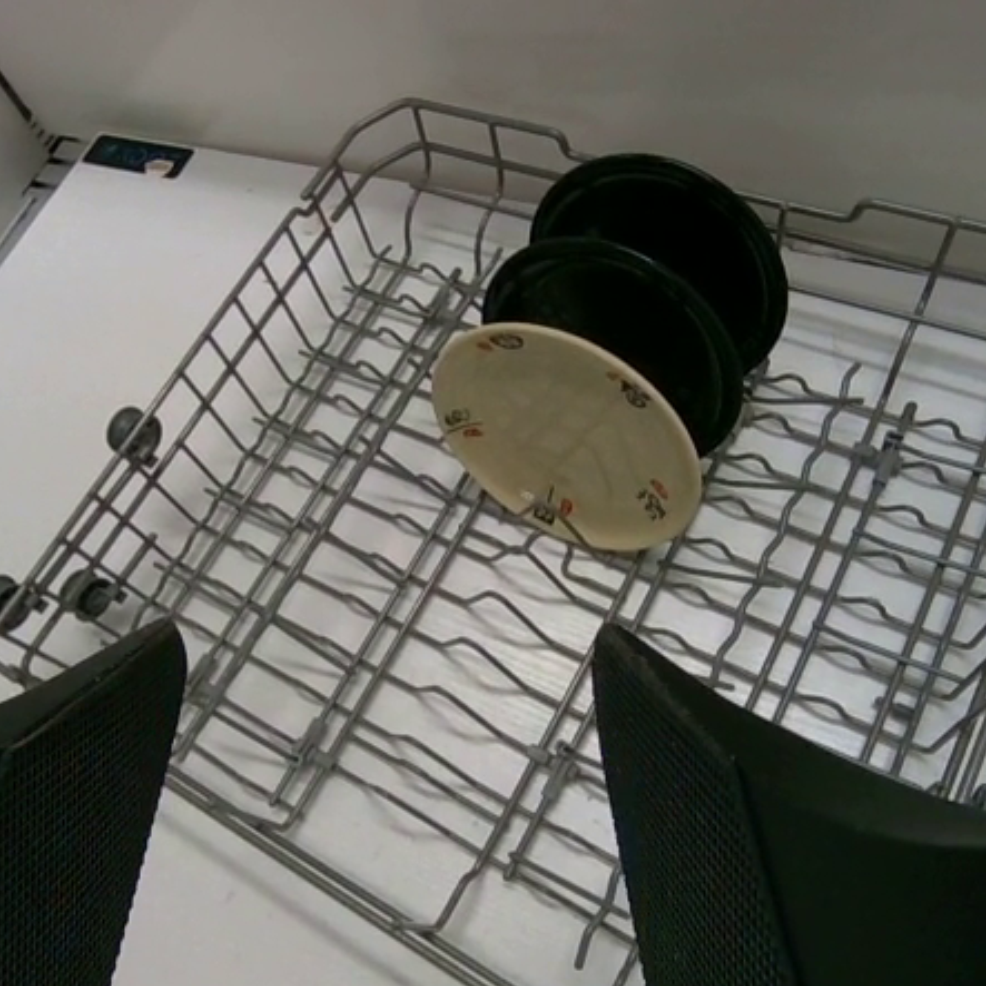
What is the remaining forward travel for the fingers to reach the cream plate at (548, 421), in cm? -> Roughly 26.0 cm.
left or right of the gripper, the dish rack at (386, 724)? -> Easy: left.
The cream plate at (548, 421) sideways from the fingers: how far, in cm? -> Looks like 7.0 cm right.
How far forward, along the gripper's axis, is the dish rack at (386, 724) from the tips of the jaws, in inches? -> 5.9 in.
